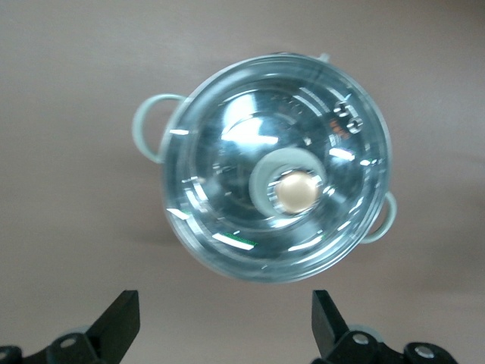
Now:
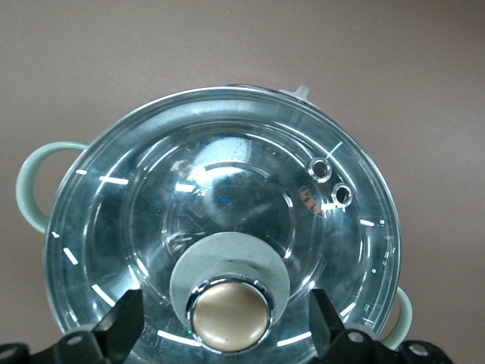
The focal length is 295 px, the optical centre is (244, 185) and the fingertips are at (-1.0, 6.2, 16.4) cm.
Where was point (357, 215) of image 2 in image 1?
[363, 139]
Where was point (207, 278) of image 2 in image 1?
[277, 175]
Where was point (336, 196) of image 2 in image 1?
[351, 125]
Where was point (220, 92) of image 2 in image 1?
[271, 58]
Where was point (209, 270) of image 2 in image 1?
[277, 170]
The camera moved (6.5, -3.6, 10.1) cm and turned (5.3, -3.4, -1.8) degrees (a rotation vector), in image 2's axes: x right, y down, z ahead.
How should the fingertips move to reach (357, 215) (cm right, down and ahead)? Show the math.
In image 1: (363, 139)
Lens distortion: small
Corrected for the turn = (363, 139) rotated by (-5.3, 3.4, 1.8) degrees = (384, 170)
Shift in y = 170 - 215 = -45 px
Pixels from centre = 170 - 185 = -15 px
Depth = (focal length × move down - pixels from centre × move ahead) / shift = (295 × (-3.6) - (-15) × 10.1) / (-45) = (-1062 - (-151.5)) / (-45) = -910.5 / (-45) = 20.2 cm
Right of the camera = (x - centre x) × depth / focal length = (357 - 244) × 20.2 / 295 = 7.7 cm
Down from the camera = (y - centre y) × depth / focal length = (215 - 185) × 20.2 / 295 = 2.1 cm
From the fingertips = (right, down, depth) - fingertips = (7.7, 2.1, 20.2) - (-1.0, 6.2, 16.4) = (8.7, -4.1, 3.8) cm
Between the fingers? no
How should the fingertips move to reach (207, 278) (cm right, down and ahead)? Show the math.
In image 1: (277, 175)
Lens distortion: small
Corrected for the turn = (277, 175) rotated by (-5.3, 3.4, 1.8) degrees = (295, 204)
Shift in x = 295 - 207 = 88 px
Pixels from centre = 295 - 244 = 51 px
Depth = (focal length × move right - pixels from centre × move ahead) / shift = (295 × 6.5 - 51 × 10.1) / 88 = (1917.5 - 515.1) / 88 = 1402.4 / 88 = 15.9 cm
Right of the camera = (x - centre x) × depth / focal length = (207 - 244) × 15.9 / 295 = -2.0 cm
Down from the camera = (y - centre y) × depth / focal length = (278 - 185) × 15.9 / 295 = 5.0 cm
From the fingertips = (right, down, depth) - fingertips = (-2.0, 5.0, 15.9) - (-1.0, 6.2, 16.4) = (-1.0, -1.2, -0.5) cm
Between the fingers? maybe
